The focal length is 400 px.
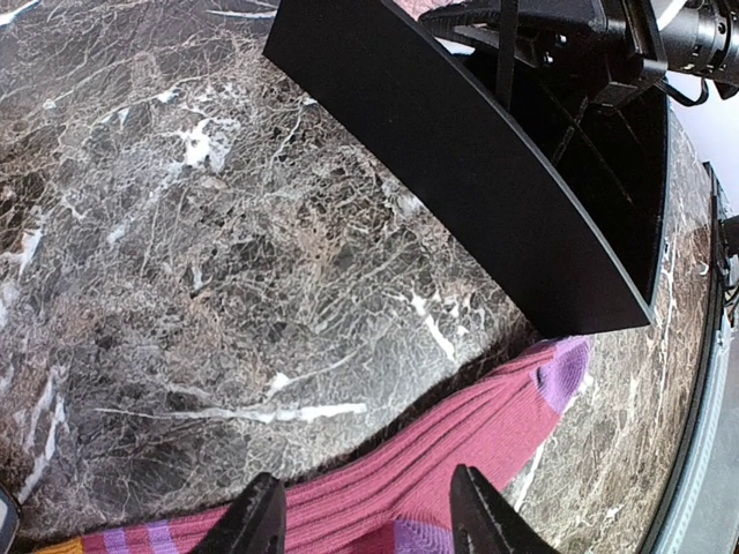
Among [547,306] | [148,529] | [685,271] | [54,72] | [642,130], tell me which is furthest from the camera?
[685,271]

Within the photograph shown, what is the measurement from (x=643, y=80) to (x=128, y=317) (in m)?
0.235

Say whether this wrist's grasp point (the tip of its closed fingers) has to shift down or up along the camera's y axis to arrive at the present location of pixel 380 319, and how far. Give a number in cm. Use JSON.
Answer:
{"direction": "up", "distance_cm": 3.5}

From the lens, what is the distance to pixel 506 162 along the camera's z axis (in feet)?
0.515

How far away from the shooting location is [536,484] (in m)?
0.206

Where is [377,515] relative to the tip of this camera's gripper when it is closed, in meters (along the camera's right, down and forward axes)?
(0.005, 0.054, 0.066)

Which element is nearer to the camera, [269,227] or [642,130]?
[269,227]

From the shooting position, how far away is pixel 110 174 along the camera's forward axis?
0.481 ft

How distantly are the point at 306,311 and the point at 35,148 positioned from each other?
0.494 ft

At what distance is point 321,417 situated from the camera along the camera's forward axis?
165mm

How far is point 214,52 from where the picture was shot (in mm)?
178

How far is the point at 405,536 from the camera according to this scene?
14.8 cm

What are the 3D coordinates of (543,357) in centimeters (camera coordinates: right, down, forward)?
(9.6, 4.1, 19.0)

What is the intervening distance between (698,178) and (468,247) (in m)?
0.602

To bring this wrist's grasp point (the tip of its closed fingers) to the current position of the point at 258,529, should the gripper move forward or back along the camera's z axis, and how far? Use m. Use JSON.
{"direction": "back", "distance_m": 0.025}

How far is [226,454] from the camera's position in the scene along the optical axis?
0.475 ft

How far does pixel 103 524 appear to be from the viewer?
0.115 metres

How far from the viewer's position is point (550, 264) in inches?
7.22

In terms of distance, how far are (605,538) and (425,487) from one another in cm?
20.6

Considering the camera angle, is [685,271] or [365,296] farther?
[685,271]

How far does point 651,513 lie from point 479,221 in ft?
1.126

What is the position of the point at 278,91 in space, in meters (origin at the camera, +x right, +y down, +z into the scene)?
(-0.042, -0.098, 0.190)

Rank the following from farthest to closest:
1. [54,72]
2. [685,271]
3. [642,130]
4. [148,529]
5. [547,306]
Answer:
[685,271], [642,130], [547,306], [54,72], [148,529]

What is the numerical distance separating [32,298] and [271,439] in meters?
0.117

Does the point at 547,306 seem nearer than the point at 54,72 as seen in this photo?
No

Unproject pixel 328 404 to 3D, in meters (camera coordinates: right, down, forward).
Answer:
(-0.014, 0.055, 0.167)

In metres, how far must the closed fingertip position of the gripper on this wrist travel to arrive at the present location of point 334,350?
0.085
